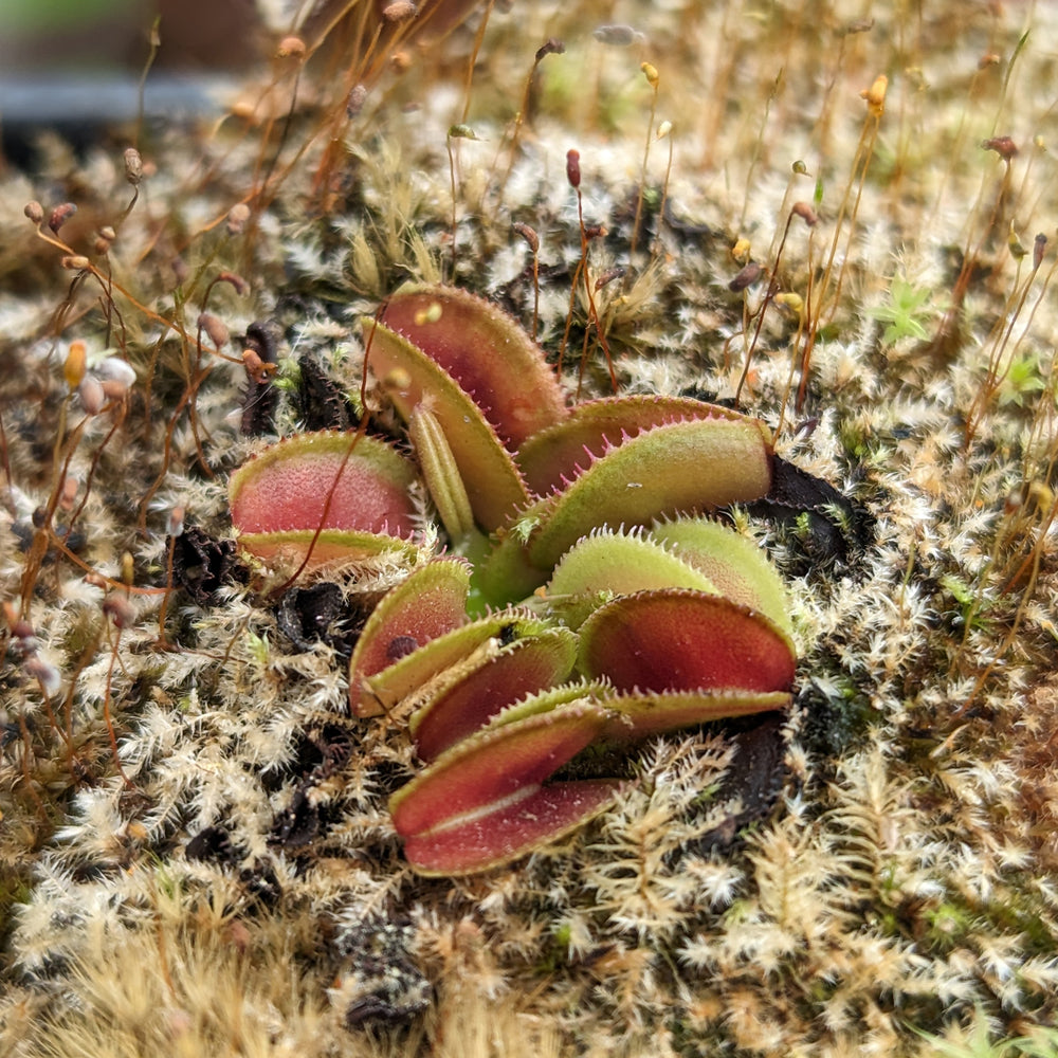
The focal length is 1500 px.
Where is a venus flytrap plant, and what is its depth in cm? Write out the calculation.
Location: (526, 540)
Edge pixels: (382, 307), (619, 785)
Apparent size = sqrt((619 - 382)**2 + (785 - 307)**2) = 534 px
True size ~ 4.8 cm
Distance from the camera = focal length * true size / apparent size = 1500 * 4.8 / 534 = 13.5 cm
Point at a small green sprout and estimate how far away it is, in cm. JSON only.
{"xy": [904, 312], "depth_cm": 15.7}
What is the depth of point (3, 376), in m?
0.169
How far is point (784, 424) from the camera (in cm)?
15.0
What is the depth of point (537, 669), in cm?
13.3
